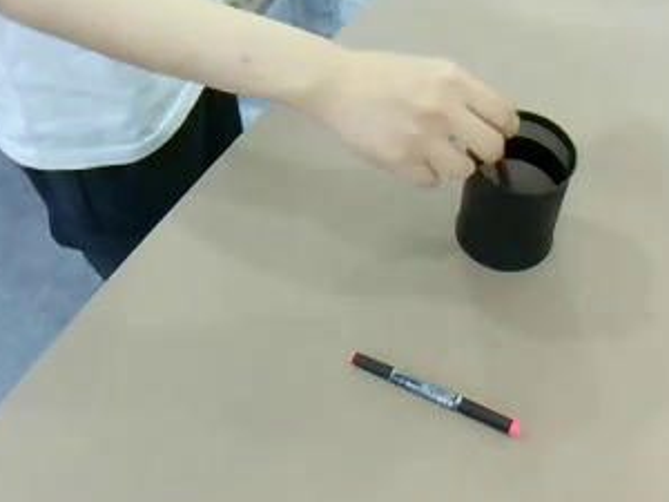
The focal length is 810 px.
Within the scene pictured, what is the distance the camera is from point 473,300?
0.635 metres

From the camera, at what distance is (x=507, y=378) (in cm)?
59.5

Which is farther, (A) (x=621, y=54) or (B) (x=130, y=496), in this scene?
(A) (x=621, y=54)

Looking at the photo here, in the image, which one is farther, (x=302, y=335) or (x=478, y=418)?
(x=302, y=335)

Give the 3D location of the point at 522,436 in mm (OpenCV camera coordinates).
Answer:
(139, 130, 568)

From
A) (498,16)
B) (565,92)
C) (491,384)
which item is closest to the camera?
(491,384)

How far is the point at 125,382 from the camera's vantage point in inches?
23.59

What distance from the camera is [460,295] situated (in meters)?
0.637

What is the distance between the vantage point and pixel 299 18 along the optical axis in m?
2.094

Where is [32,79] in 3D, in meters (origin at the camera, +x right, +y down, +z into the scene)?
(-0.294, -0.178, 0.756)

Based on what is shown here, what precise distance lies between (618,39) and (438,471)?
0.511 metres

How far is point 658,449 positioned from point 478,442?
14.0cm

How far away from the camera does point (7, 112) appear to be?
796mm

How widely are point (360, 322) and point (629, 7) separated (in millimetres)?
500

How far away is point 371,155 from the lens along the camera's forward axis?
21.81 inches

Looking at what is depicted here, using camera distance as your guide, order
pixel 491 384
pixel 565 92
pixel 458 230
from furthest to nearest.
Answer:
pixel 565 92 > pixel 458 230 > pixel 491 384

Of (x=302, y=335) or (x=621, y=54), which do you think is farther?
(x=621, y=54)

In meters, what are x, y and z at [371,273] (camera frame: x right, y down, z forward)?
(0.030, 0.017, 0.650)

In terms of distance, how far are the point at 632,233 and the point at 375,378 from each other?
262mm

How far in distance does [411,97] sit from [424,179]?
61mm

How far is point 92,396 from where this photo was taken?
23.35 inches

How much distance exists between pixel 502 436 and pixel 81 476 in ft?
1.018

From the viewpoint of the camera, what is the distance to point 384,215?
68.3 centimetres
